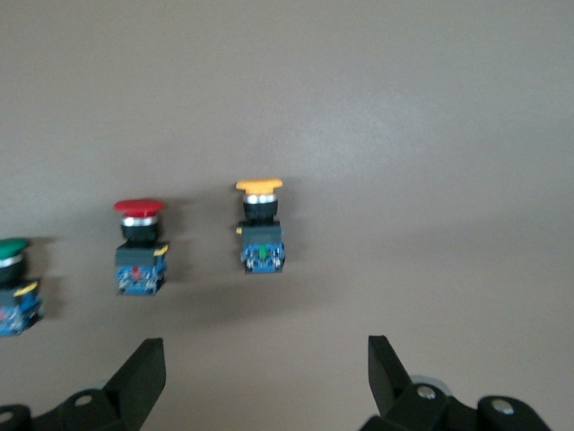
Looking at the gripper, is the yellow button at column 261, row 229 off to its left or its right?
left
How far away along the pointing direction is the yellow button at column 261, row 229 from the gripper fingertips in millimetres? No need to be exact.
131
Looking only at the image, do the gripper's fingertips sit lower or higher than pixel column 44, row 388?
higher
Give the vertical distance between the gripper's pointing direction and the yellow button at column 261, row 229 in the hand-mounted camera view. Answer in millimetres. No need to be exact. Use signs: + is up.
+34
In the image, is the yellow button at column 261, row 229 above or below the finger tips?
above
